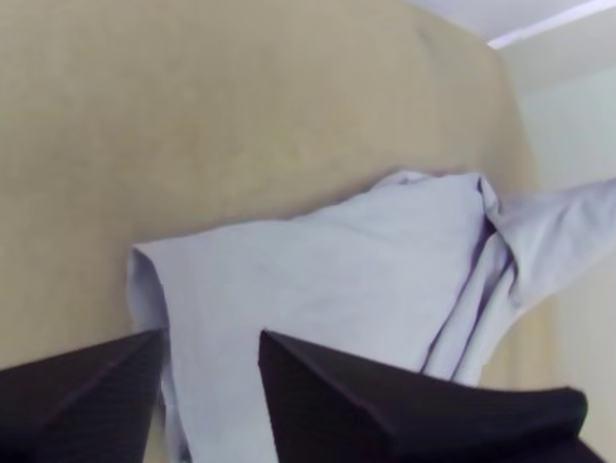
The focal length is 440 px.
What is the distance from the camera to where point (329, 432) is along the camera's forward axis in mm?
65

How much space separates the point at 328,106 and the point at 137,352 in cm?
23.3

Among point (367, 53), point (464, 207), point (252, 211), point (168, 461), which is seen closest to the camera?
point (168, 461)

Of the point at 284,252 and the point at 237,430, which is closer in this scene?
the point at 237,430

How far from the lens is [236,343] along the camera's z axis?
0.20m

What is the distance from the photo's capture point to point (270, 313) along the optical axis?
0.21 m

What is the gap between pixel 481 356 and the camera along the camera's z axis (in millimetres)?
352

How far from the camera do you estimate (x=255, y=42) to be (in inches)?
9.62

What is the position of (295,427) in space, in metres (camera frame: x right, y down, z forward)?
(-0.001, 0.039, 0.080)

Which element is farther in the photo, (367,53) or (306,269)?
(367,53)

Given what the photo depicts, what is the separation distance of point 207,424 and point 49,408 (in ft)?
0.52

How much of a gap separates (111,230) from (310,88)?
0.530ft

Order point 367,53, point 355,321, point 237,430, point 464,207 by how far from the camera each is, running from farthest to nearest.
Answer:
1. point 464,207
2. point 367,53
3. point 355,321
4. point 237,430

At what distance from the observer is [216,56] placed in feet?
0.73

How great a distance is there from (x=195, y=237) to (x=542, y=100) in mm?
919

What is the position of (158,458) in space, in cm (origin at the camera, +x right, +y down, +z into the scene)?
(-6.3, 10.4, 17.0)

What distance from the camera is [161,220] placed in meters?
0.19

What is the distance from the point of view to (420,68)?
389 mm

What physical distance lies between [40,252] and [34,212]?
0.02 metres

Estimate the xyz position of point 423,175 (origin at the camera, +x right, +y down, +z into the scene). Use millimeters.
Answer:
(96, -44, 347)

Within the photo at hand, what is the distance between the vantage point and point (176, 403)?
17.3 centimetres

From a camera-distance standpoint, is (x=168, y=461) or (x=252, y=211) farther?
(x=252, y=211)

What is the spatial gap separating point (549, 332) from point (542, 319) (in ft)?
0.18
